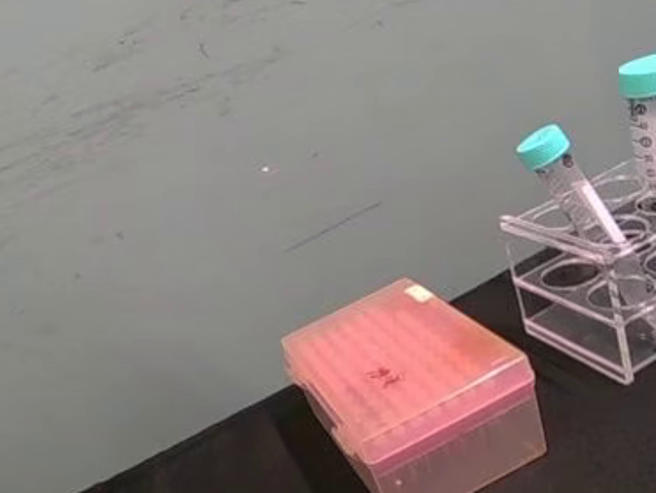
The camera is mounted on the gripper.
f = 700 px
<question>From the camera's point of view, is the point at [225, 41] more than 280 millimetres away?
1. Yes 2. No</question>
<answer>1</answer>
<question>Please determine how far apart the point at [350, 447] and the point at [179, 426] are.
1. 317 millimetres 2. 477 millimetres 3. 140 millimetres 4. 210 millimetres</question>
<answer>2</answer>
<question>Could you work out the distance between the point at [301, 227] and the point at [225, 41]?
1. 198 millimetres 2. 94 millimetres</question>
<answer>1</answer>
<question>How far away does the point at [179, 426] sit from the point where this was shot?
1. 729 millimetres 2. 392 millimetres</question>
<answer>1</answer>
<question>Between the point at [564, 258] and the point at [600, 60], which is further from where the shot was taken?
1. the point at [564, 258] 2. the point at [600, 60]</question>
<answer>2</answer>
